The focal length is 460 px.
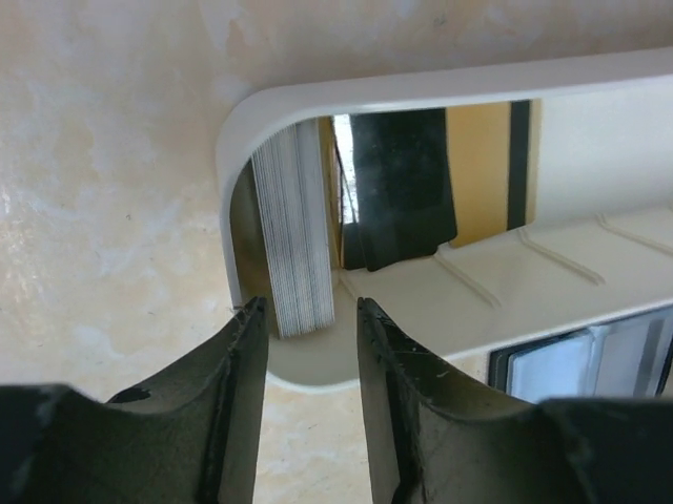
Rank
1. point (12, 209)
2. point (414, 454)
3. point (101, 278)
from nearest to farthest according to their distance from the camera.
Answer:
point (414, 454) < point (12, 209) < point (101, 278)

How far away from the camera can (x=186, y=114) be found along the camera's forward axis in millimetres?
189

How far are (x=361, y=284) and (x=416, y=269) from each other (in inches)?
1.25

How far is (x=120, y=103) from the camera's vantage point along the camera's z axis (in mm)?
180

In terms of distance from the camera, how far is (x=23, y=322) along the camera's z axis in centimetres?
20.4

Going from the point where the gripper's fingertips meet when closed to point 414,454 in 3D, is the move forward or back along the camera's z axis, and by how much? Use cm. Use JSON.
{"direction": "back", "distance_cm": 8.0}

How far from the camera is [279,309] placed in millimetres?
175

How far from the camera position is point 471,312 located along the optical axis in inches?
7.86

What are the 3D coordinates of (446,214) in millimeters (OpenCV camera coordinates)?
(57, -19, 239)

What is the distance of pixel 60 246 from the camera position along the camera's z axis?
195 millimetres

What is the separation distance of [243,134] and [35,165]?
104 mm

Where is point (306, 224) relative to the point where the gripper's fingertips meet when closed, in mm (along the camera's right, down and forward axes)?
(-3, -29, 16)

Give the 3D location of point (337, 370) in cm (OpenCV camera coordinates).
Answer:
(0.0, 4.5, 17.2)

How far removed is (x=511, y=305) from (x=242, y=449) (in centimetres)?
14.5

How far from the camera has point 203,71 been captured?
0.184 m

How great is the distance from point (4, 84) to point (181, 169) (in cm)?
7.2

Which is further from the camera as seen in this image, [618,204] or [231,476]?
[618,204]

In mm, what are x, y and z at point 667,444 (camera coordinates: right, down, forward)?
(23, 14, 33)

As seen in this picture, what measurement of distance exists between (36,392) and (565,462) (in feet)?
0.132

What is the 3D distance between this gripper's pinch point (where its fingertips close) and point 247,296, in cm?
2.7

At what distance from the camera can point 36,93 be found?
16.9 centimetres

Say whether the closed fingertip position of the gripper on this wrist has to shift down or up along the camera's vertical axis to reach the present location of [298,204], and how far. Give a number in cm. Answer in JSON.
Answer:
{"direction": "up", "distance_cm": 3.6}

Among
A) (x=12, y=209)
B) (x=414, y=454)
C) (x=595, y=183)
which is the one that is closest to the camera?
(x=414, y=454)

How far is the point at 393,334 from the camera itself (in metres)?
0.116

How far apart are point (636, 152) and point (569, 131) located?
53mm

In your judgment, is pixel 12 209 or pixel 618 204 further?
pixel 618 204

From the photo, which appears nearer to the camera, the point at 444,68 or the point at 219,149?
the point at 219,149
